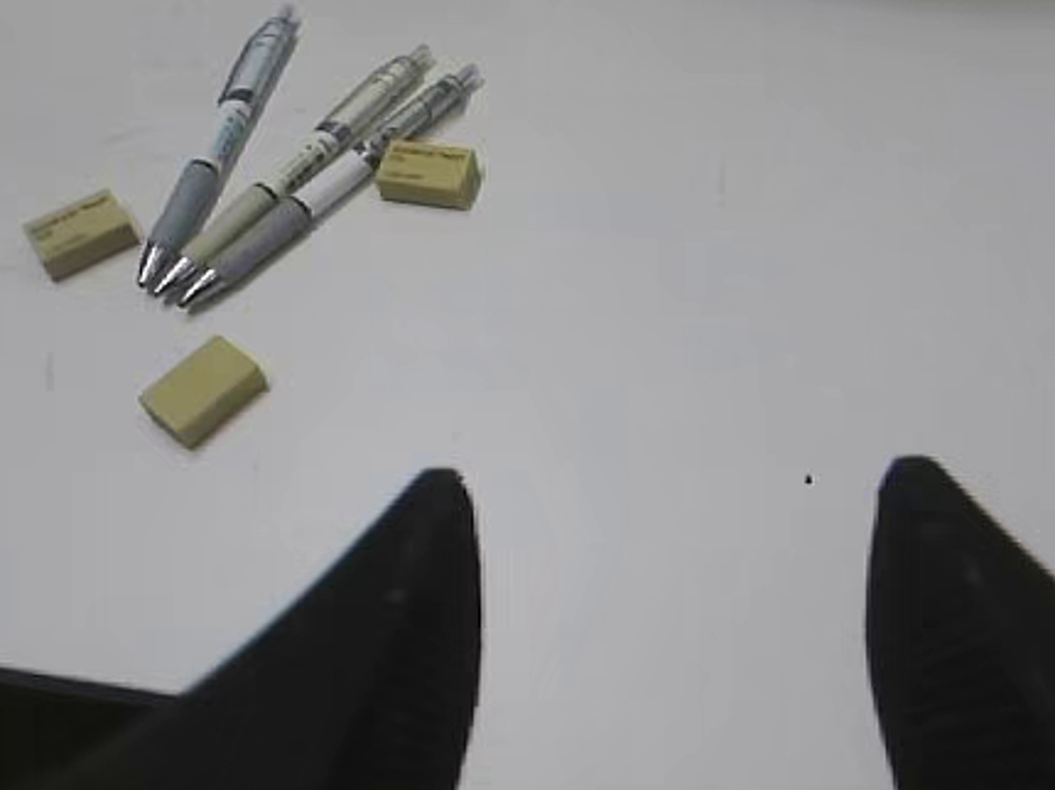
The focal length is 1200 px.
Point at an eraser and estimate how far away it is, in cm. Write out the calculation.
Pixel: (209, 388)
Opposite edges: (182, 364), (227, 418)
Size in pixels = sqrt((227 - 182)^2 + (418 - 364)^2) = 70 px
True size: about 2.3 cm
Depth = focal length * true size / size in pixels = 1200 * 2.3 / 70 = 39.4 cm
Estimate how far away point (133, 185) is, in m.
0.44
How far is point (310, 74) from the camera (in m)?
0.47
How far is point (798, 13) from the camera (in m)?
0.49
